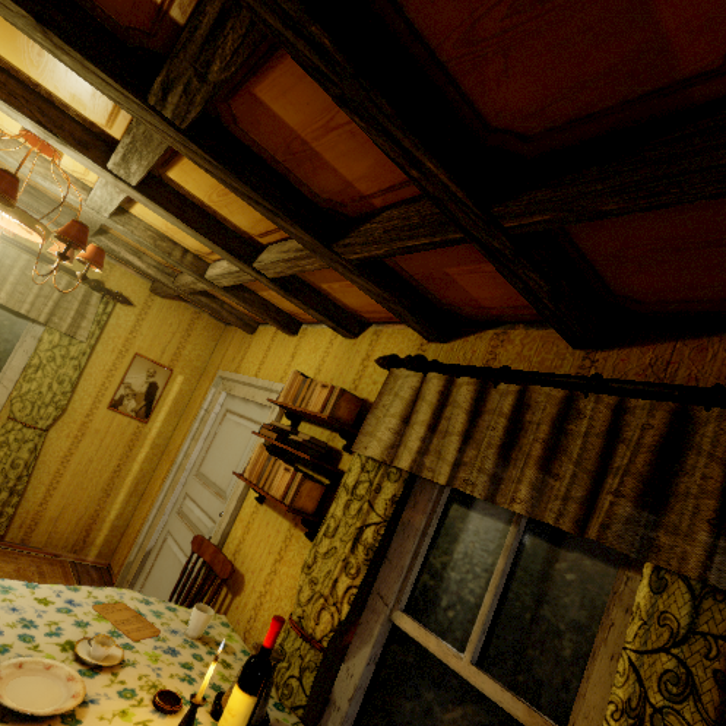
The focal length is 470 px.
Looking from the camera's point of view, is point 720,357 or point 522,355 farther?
point 522,355

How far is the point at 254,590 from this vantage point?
2.79m

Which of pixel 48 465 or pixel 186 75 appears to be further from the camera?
pixel 48 465

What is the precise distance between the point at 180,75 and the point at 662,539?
6.34 ft

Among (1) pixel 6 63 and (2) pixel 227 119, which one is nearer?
(2) pixel 227 119

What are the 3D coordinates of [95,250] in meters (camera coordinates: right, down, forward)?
(-1.53, -0.63, 2.64)

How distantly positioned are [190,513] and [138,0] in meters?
3.63

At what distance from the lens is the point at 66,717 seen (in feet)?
4.50

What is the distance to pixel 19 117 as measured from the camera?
211 cm

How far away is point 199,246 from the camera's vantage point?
10.4 ft

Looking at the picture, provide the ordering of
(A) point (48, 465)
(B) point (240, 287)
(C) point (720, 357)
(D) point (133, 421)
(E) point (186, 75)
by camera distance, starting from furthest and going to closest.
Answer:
1. (D) point (133, 421)
2. (A) point (48, 465)
3. (B) point (240, 287)
4. (C) point (720, 357)
5. (E) point (186, 75)

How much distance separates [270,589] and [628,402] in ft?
7.16

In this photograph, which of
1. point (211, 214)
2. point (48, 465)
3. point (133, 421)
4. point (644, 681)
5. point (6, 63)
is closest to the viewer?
point (644, 681)

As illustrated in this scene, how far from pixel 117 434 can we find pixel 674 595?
481 centimetres

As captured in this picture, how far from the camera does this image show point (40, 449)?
4.27 meters

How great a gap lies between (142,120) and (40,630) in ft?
6.60

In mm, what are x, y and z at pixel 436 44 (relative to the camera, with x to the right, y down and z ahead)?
(166, -735, 1146)

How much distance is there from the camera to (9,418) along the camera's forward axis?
13.3 feet

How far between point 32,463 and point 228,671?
3.28m

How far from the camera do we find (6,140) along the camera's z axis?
2.69 m

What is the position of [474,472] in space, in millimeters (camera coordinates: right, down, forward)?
(429, 432, 1822)

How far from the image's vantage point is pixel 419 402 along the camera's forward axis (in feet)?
7.32

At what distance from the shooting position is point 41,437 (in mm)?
4210
